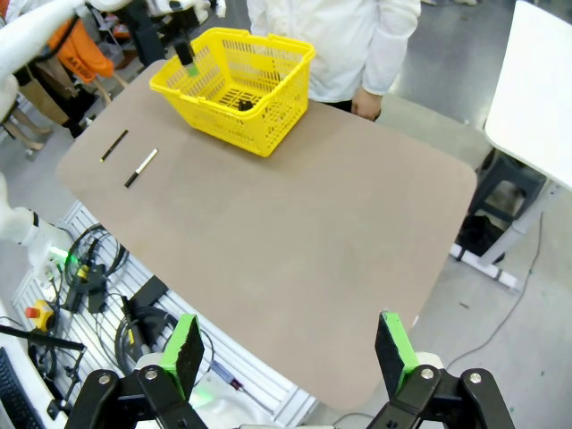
Query: Seen from the camera, which is farther off, pixel (214, 221) or pixel (85, 52)? Tell me briefly.
Result: Of pixel (214, 221) and pixel (85, 52), the one sitting further away is pixel (85, 52).
Query: How far away from the viewer does pixel (88, 327) sit in cm? Tell me briefly.
Result: The estimated depth of pixel (88, 327) from the camera is 81 centimetres.
Query: how far away is pixel (466, 300) from pixel (85, 52)
(in cm) Tell me briefly.
Result: Going straight from pixel (85, 52) to pixel (466, 300) covers 312 centimetres.
Query: Give the depth of pixel (482, 102) relative to the camera. (in cm) Tell me briefly.
Result: Seen from the camera, pixel (482, 102) lies at a depth of 188 centimetres.
Query: Pixel (547, 72) or pixel (466, 300): which one is nearer the camera? Tell me briefly.
Result: Between pixel (547, 72) and pixel (466, 300), the one closer to the camera is pixel (547, 72).
Query: i need the depth for pixel (139, 39)
(in cm) Tell me briefly.
Result: The estimated depth of pixel (139, 39) from the camera is 215 centimetres.
